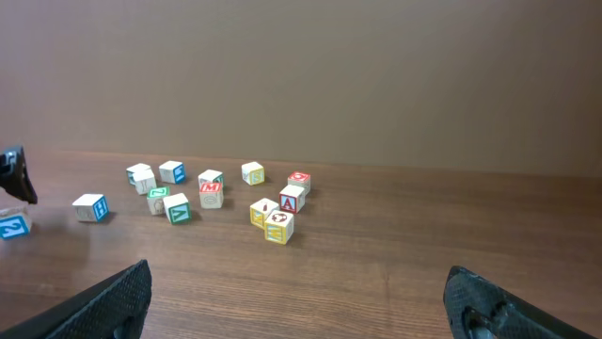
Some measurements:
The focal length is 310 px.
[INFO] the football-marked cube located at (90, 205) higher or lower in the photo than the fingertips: higher
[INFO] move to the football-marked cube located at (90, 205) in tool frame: 298 mm to the left, 156 mm down, 297 mm forward
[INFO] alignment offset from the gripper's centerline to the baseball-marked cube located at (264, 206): 49 mm to the left, 155 mm down
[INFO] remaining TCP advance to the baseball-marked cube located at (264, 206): 296 mm
